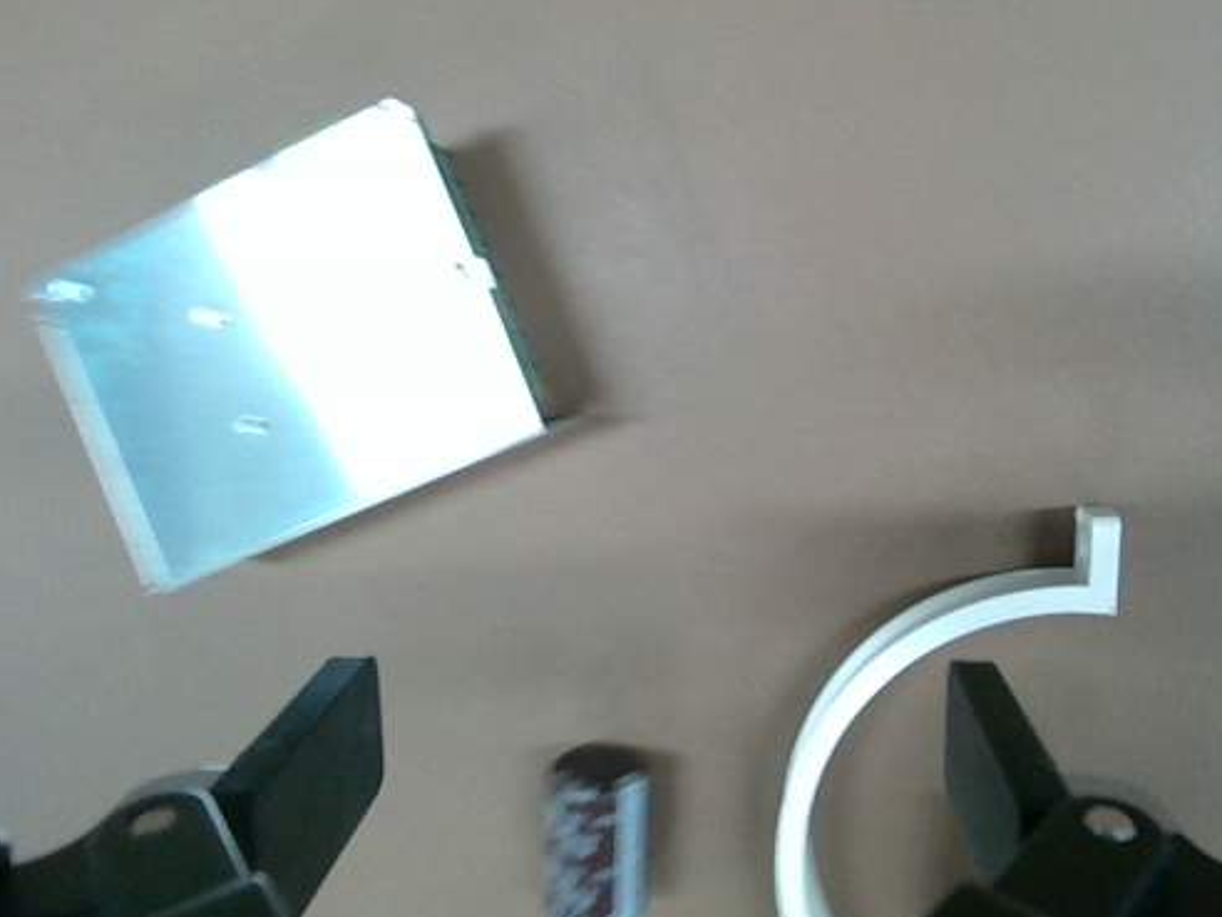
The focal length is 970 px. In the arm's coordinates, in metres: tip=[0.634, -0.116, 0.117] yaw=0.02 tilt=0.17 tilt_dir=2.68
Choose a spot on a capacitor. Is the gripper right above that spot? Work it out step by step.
Capacitor: at (597, 816)
Where the gripper would land: (752, 549)
Offset right in the image ≈ -0.042 m
Offset up in the image ≈ -0.072 m
Image right, in the arm's axes = (cos(yaw), sin(yaw)) = (cos(0.02), sin(0.02)) = (1.000, 0.020)
Image up, in the arm's axes = (-sin(yaw), cos(yaw)) = (-0.020, 1.000)
Move = offset right × image right + offset up × image up = -0.042 × (1.000, 0.020) + (-0.072) × (-0.020, 1.000) = (-0.041, -0.073) m
Goal = tip + move = (0.634, -0.116) + (-0.041, -0.073) = (0.593, -0.189) m
Distance to move = √((-0.041)² + (-0.073)²) = 0.084 m
Lined up (within 0.02 m)? 0.084 ≥ 0.02, so no
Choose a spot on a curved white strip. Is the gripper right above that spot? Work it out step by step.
Curved white strip: at (994, 600)
Where the gripper would land: (752, 549)
Offset right in the image ≈ 0.068 m
Offset up in the image ≈ -0.007 m
Image right, in the arm's axes = (cos(yaw), sin(yaw)) = (cos(0.02), sin(0.02)) = (1.000, 0.020)
Image up, in the arm's axes = (-sin(yaw), cos(yaw)) = (-0.020, 1.000)
Move = offset right × image right + offset up × image up = 0.068 × (1.000, 0.020) + (-0.007) × (-0.020, 1.000) = (0.068, -0.006) m
Goal = tip + move = (0.634, -0.116) + (0.068, -0.006) = (0.702, -0.122) m
Distance to move = √(0.068² + (-0.006)²) = 0.068 m
Lined up (within 0.02 m)? 0.068 ≥ 0.02, so no
